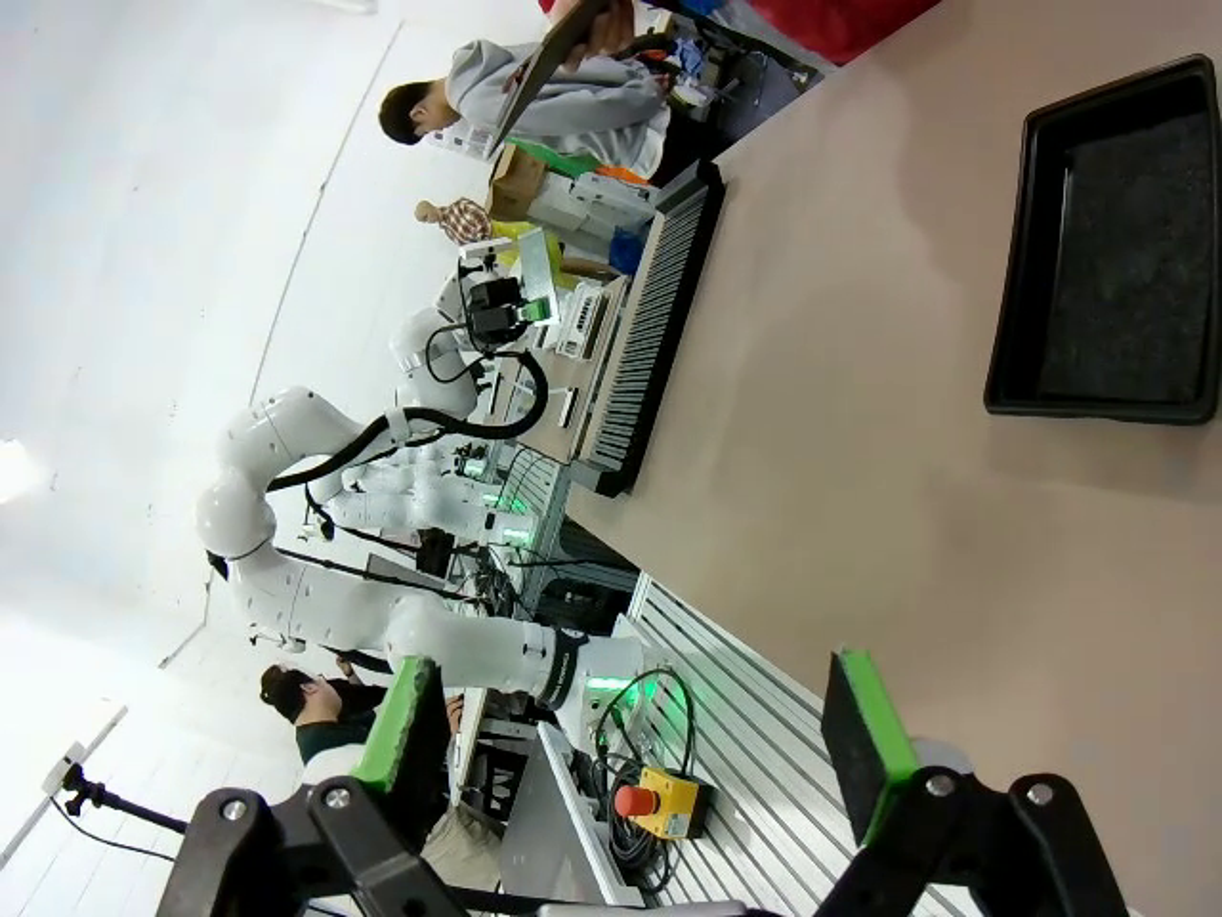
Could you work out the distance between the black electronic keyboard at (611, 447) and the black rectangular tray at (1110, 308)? 73cm.
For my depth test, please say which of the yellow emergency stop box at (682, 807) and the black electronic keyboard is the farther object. The black electronic keyboard.
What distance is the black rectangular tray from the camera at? 27cm.
